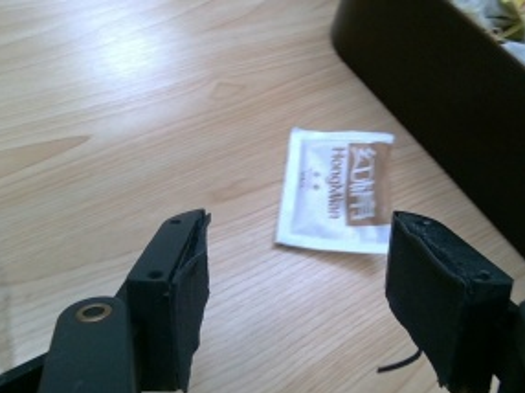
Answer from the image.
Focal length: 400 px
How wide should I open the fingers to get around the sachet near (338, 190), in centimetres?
roughly 4.7 centimetres
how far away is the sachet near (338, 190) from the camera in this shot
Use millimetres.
roughly 179 millimetres
